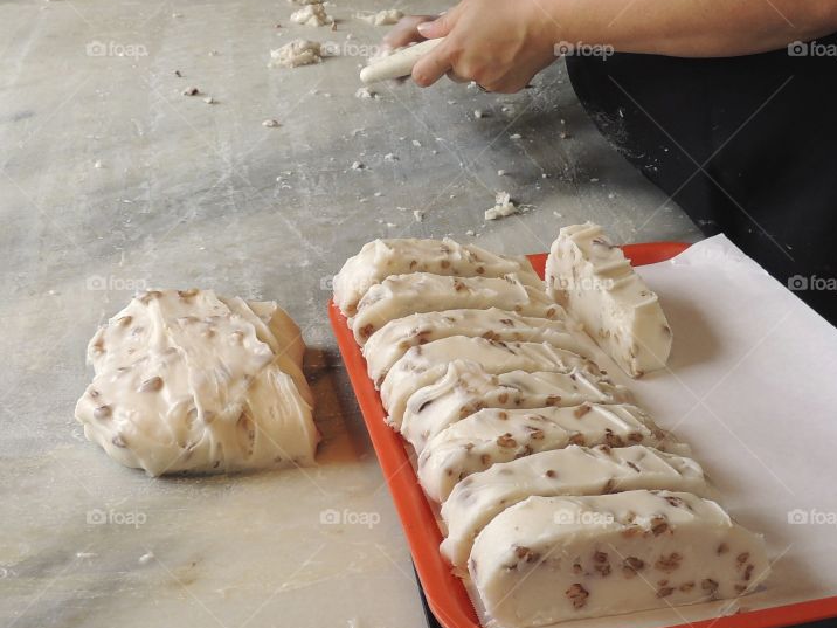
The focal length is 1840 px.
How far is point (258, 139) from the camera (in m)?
1.616
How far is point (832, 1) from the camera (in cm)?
124.5
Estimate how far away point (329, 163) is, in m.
1.572
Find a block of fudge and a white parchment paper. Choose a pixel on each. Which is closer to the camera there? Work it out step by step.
Block of fudge: pixel (610, 558), depth ≈ 96.8 cm
White parchment paper: pixel (811, 446), depth ≈ 112.6 cm
Depths: 96.8 < 112.6
Closer to the camera: block of fudge
